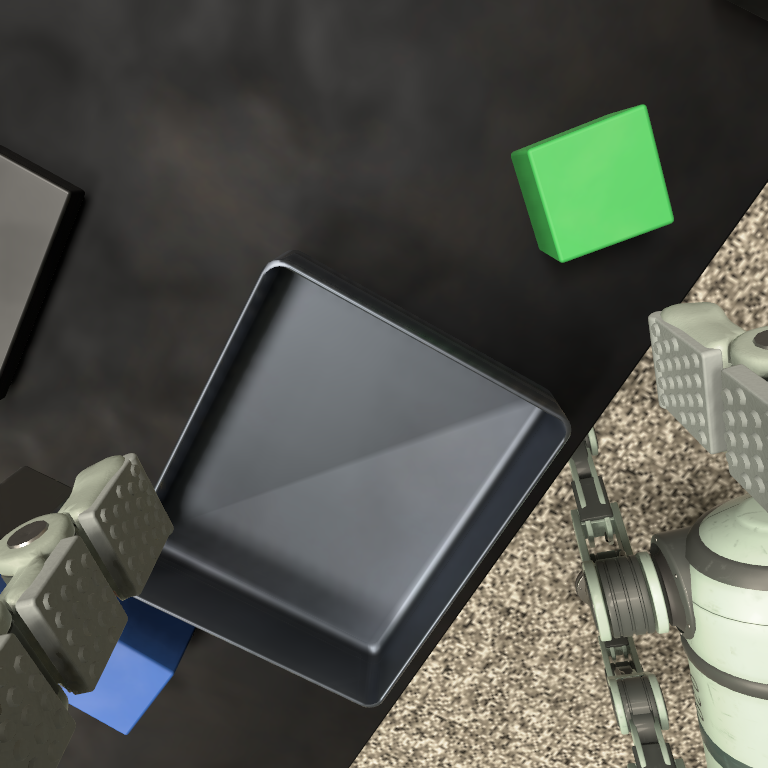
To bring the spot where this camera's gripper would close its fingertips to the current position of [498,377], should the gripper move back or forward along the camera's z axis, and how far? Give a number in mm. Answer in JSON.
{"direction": "forward", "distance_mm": 192}

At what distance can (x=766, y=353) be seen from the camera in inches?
4.31

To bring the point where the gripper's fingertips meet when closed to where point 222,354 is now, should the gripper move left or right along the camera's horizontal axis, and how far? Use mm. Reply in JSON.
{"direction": "left", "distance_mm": 85}

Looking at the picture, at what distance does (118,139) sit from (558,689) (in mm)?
1464

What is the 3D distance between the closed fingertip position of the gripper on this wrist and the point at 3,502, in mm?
147

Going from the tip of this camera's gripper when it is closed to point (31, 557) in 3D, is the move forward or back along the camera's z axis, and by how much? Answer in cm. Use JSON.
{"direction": "back", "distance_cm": 2.9}

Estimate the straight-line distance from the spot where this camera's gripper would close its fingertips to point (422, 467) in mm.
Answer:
260

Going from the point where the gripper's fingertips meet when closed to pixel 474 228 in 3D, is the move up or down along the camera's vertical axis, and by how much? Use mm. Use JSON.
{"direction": "up", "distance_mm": 95}

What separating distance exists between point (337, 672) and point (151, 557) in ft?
1.003

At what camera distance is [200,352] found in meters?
0.391

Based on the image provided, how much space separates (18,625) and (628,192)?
0.945 ft

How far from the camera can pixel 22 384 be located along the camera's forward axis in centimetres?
40.2

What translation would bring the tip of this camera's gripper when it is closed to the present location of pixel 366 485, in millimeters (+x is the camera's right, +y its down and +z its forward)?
(-13, 53, 261)

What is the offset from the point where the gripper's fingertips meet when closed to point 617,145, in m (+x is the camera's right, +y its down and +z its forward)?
(0.102, -0.117, 0.146)

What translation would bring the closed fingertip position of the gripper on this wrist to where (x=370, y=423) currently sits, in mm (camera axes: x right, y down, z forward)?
(-11, 14, 248)

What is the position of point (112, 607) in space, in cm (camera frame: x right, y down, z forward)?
(-5.3, 4.3, 12.7)

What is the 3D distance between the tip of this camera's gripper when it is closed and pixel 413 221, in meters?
0.236

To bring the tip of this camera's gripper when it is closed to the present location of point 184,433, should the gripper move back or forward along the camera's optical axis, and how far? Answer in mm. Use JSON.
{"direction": "forward", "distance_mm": 203}

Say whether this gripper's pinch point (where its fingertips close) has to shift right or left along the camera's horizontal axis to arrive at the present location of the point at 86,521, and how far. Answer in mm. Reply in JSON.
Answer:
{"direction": "left", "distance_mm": 61}

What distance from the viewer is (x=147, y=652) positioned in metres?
0.390
